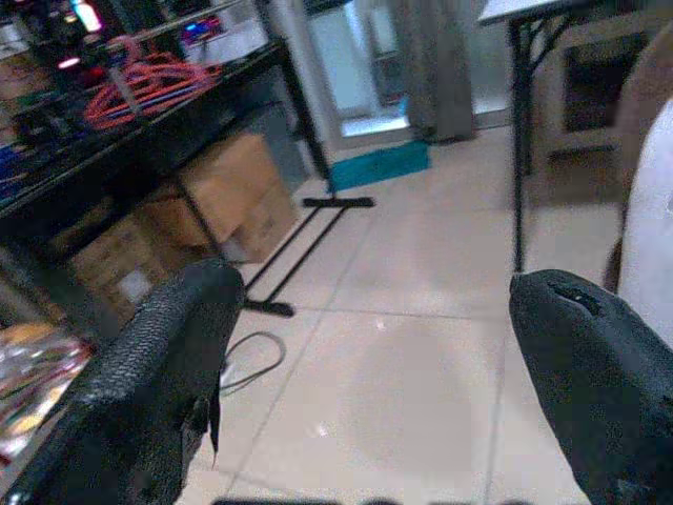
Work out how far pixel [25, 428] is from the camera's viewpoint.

91.7 cm.

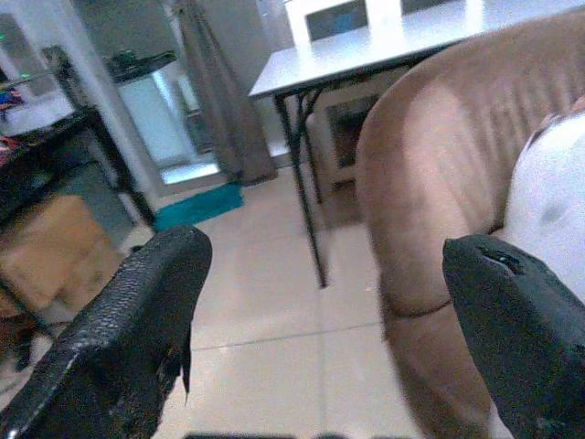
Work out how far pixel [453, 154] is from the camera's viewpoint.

66.6 cm.

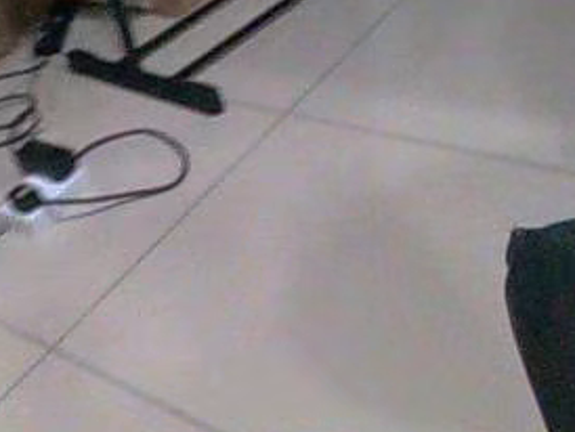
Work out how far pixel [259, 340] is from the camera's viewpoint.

96.9 cm.

